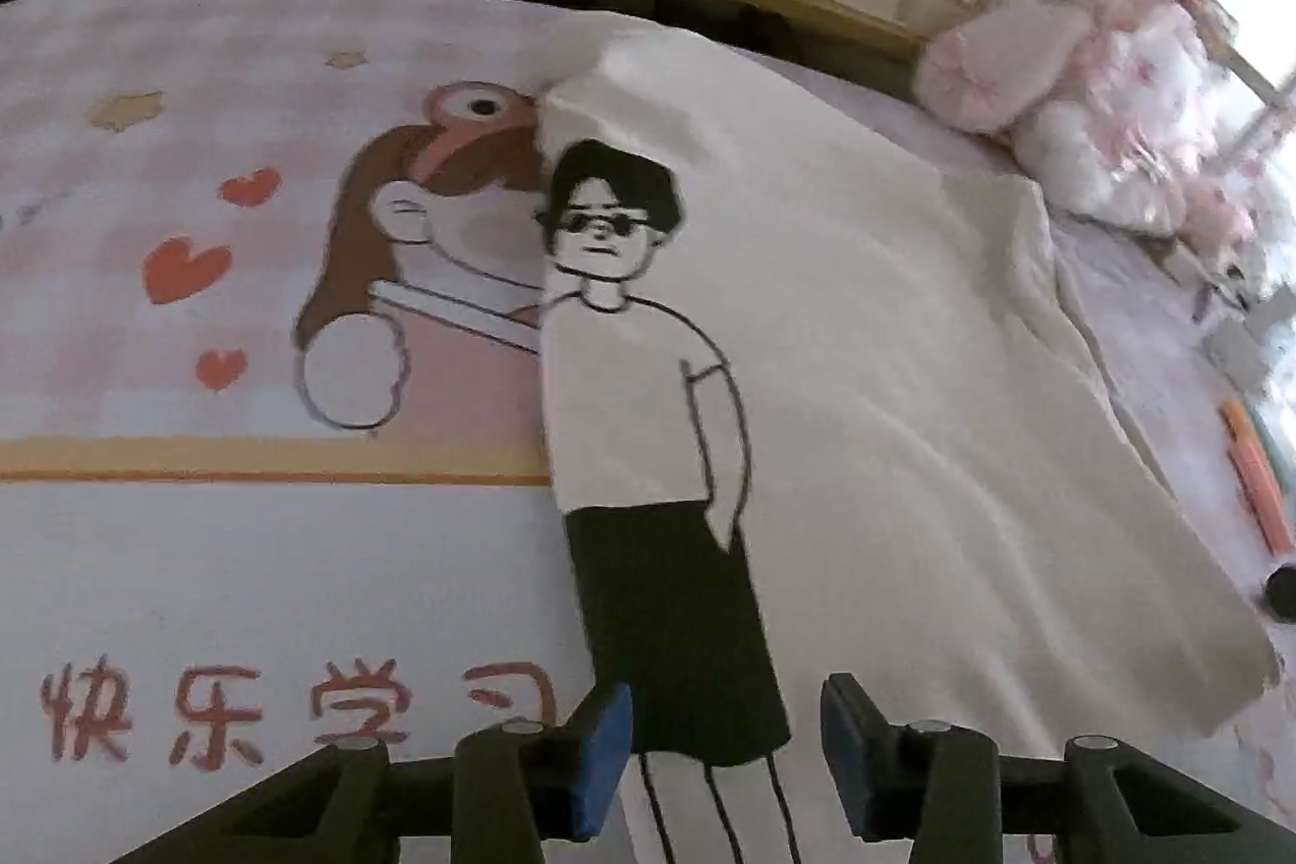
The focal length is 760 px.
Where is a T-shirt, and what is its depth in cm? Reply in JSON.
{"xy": [623, 370], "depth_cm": 22.3}
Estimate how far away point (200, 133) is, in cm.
22.6
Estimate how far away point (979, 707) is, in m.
0.21
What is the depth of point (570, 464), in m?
0.21
